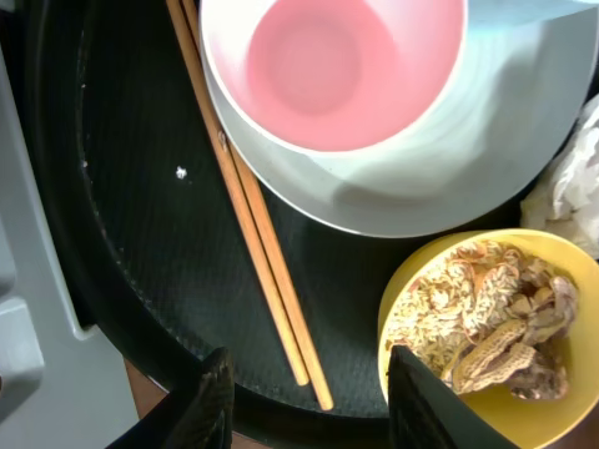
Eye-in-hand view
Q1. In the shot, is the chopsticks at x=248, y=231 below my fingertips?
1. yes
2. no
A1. 2. no

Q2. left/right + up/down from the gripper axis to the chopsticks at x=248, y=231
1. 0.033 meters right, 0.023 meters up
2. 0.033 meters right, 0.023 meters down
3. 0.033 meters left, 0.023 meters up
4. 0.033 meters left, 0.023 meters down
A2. 4. 0.033 meters left, 0.023 meters down

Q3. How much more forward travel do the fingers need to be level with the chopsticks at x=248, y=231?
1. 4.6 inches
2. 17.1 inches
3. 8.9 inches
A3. 1. 4.6 inches

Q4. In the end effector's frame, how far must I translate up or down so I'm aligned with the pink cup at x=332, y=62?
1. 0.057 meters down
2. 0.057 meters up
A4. 2. 0.057 meters up

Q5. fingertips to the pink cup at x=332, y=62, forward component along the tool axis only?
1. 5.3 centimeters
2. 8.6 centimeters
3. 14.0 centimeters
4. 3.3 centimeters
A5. 3. 14.0 centimeters

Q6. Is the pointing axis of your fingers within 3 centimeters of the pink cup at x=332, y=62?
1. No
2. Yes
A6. 1. No

